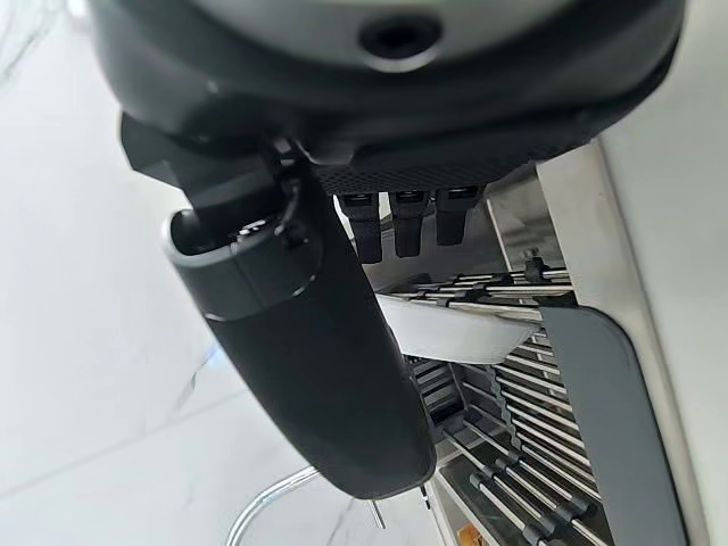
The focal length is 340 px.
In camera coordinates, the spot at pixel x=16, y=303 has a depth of 18 in.
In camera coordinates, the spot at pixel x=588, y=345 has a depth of 5 in.
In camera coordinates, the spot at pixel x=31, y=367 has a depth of 18 in.
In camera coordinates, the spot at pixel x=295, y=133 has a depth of 2 in.
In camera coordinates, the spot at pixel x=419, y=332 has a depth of 7 in.
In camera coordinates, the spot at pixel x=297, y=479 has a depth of 19 in.
